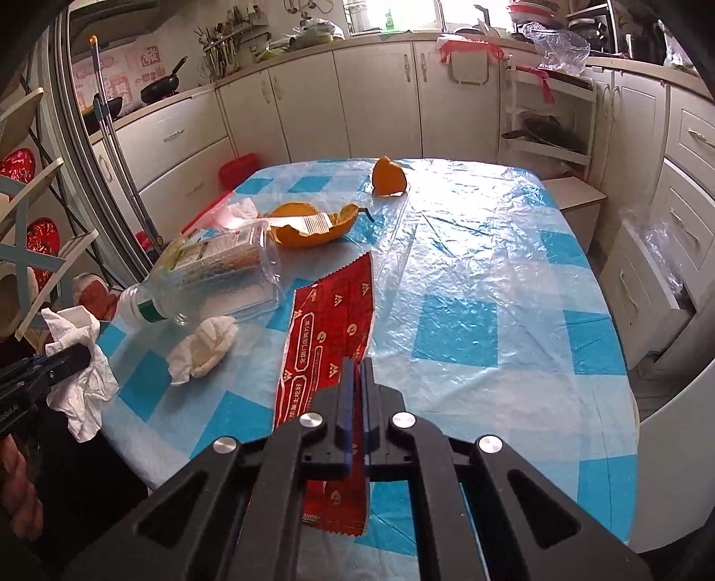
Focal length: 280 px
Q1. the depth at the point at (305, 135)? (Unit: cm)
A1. I'd say 123.8 cm.

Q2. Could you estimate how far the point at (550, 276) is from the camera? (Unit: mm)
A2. Maybe 189 mm.

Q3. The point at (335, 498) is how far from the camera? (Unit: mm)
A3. About 94 mm.

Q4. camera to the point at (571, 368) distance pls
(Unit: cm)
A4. 13.2 cm from the camera.

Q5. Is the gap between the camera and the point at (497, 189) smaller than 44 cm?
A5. yep

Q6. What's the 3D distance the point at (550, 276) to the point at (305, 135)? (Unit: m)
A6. I get 1.413 m.

